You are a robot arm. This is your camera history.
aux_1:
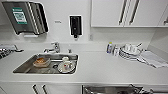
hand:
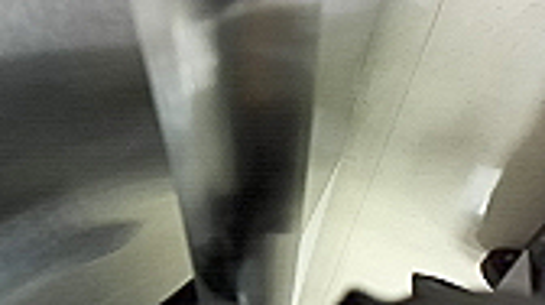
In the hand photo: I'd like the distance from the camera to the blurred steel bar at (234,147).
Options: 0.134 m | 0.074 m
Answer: 0.074 m
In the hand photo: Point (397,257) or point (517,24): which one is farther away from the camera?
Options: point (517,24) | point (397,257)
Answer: point (397,257)
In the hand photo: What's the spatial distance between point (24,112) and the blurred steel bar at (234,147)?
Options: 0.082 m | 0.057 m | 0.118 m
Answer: 0.057 m
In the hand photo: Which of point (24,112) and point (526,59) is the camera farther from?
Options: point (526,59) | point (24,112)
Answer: point (526,59)
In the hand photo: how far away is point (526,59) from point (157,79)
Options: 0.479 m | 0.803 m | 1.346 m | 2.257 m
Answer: 0.803 m
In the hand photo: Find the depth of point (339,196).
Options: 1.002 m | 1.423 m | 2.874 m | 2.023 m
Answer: 1.002 m
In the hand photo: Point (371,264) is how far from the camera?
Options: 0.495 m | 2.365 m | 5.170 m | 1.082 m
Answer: 1.082 m
